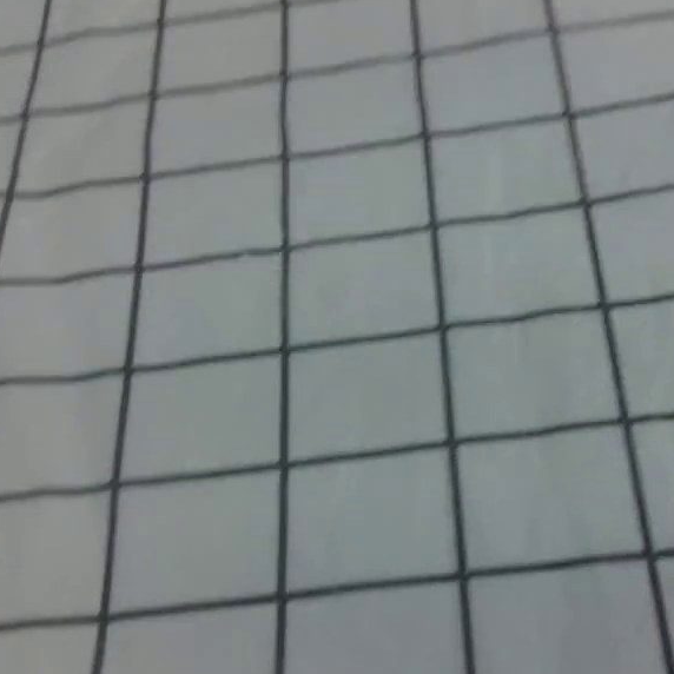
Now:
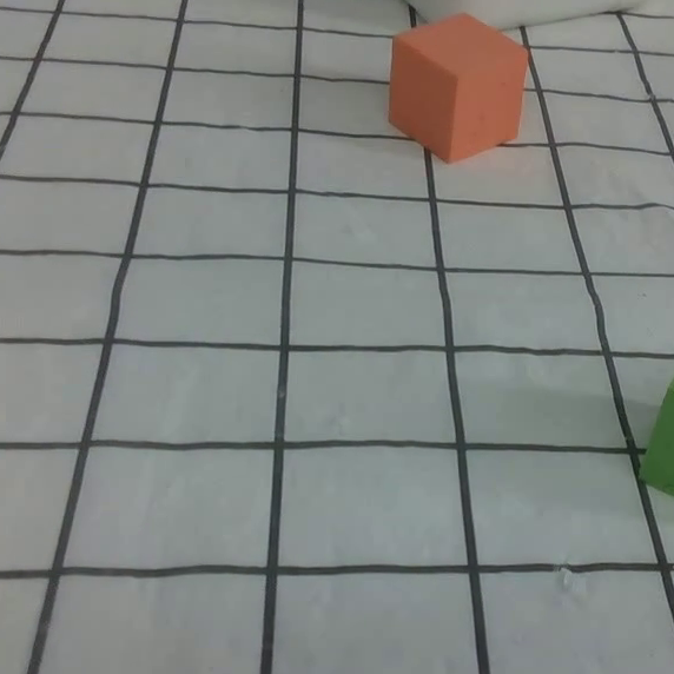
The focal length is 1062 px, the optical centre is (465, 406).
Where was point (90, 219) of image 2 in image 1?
[379, 27]
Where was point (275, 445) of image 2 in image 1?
[582, 204]
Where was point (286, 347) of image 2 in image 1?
[571, 114]
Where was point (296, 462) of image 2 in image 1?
[602, 214]
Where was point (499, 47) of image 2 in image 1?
out of view
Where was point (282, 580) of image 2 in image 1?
[613, 313]
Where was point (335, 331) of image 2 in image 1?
[611, 91]
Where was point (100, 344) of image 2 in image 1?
[421, 139]
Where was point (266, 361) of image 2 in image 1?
[557, 130]
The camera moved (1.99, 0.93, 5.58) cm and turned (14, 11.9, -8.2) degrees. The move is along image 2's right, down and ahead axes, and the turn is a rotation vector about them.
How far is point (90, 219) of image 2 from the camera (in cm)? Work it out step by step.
Match in image 1: (379, 27)
Lens distortion: small
Corrected for the turn = (379, 27) rotated by (-14, -11.9, 8.2) degrees = (197, 270)
Disparity in x = 197 - 90 = 107 px
Pixels from centre = 197 - 465 = -268 px
Depth = (focal length * move right - pixels from centre * move ahead) / disparity = (1062 * 1.99 - (-268) * 5.58) / 107 = (2113.38 - (-1495.44)) / 107 = 3608.82 / 107 = 33.7 cm
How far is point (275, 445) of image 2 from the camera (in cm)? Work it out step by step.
Match in image 1: (582, 204)
Lens distortion: small
Corrected for the turn = (582, 204) rotated by (-14, -11.9, 8.2) degrees = (369, 469)
Disparity in x = 369 - 275 = 94 px
Pixels from centre = 369 - 465 = -96 px
Depth = (focal length * move right - pixels from centre * move ahead) / disparity = (1062 * 1.99 - (-96) * 5.58) / 94 = (2113.38 - (-535.68)) / 94 = 2649.06 / 94 = 28.2 cm
